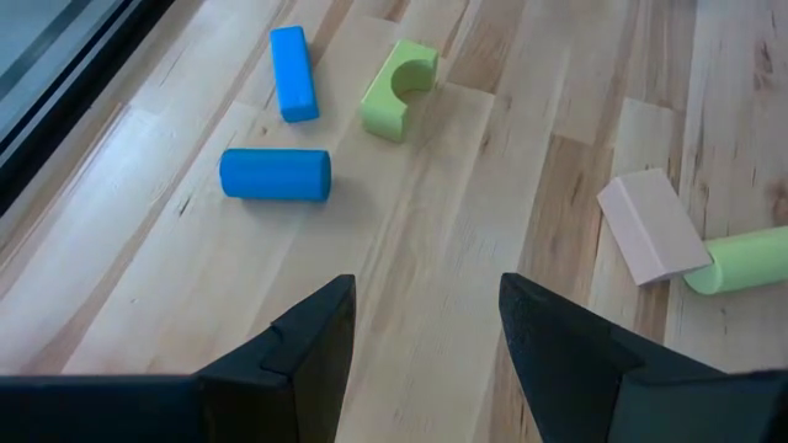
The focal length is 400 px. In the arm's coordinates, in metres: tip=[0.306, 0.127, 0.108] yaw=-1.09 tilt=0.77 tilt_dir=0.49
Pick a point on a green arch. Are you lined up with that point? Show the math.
Green arch: at (400, 90)
Where the gripper would land if lowered straight down: (419, 351)
Gap right in the image ~ -0.009 m
Gap up in the image ~ 0.168 m
Image right, in the arm's axes = (cos(yaw), sin(yaw)) = (cos(-1.09), sin(-1.09)) = (0.462, -0.887)
Image up, in the arm's axes = (-sin(yaw), cos(yaw)) = (0.887, 0.462)
Move = gap right * image right + gap up * image up = -0.009 * (0.462, -0.887) + 0.168 * (0.887, 0.462) = (0.145, 0.086) m
Target = tip + move = (0.306, 0.127) + (0.145, 0.086) = (0.451, 0.213) m
Length of the move = sqrt(0.145**2 + 0.086**2) = 0.169 m
Lined up (within 0.02 m)? 0.169 >= 0.02, so no
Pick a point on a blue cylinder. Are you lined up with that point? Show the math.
Blue cylinder: at (276, 175)
Where the gripper would land if lowered straight down: (419, 351)
Gap right in the image ~ -0.082 m
Gap up in the image ~ 0.097 m
Image right, in the arm's axes = (cos(yaw), sin(yaw)) = (cos(-1.09), sin(-1.09)) = (0.462, -0.887)
Image up, in the arm's axes = (-sin(yaw), cos(yaw)) = (0.887, 0.462)
Move = gap right * image right + gap up * image up = -0.082 * (0.462, -0.887) + 0.097 * (0.887, 0.462) = (0.048, 0.118) m
Target = tip + move = (0.306, 0.127) + (0.048, 0.118) = (0.354, 0.245) m
Length of the move = sqrt(0.048**2 + 0.118**2) = 0.127 m
Lined up (within 0.02 m)? 0.127 >= 0.02, so no
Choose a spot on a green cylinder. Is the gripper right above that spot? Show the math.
Green cylinder: at (739, 261)
Where the gripper would land if lowered straight down: (419, 351)
Gap right in the image ~ 0.172 m
Gap up in the image ~ 0.041 m
Image right, in the arm's axes = (cos(yaw), sin(yaw)) = (cos(-1.09), sin(-1.09)) = (0.462, -0.887)
Image up, in the arm's axes = (-sin(yaw), cos(yaw)) = (0.887, 0.462)
Move = gap right * image right + gap up * image up = 0.172 * (0.462, -0.887) + 0.041 * (0.887, 0.462) = (0.116, -0.134) m
Target = tip + move = (0.306, 0.127) + (0.116, -0.134) = (0.422, -0.007) m
Length of the move = sqrt(0.116**2 + (-0.134)**2) = 0.177 m
Lined up (within 0.02 m)? 0.177 >= 0.02, so no
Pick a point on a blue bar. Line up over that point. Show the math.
Blue bar: at (293, 74)
Where the gripper would land if lowered straight down: (419, 351)
Gap right in the image ~ -0.084 m
Gap up in the image ~ 0.183 m
Image right, in the arm's axes = (cos(yaw), sin(yaw)) = (cos(-1.09), sin(-1.09)) = (0.462, -0.887)
Image up, in the arm's axes = (-sin(yaw), cos(yaw)) = (0.887, 0.462)
Move = gap right * image right + gap up * image up = -0.084 * (0.462, -0.887) + 0.183 * (0.887, 0.462) = (0.124, 0.159) m
Target = tip + move = (0.306, 0.127) + (0.124, 0.159) = (0.430, 0.286) m
Length of the move = sqrt(0.124**2 + 0.159**2) = 0.202 m
Lined up to begin with (within 0.02 m)? 0.202 >= 0.02, so no
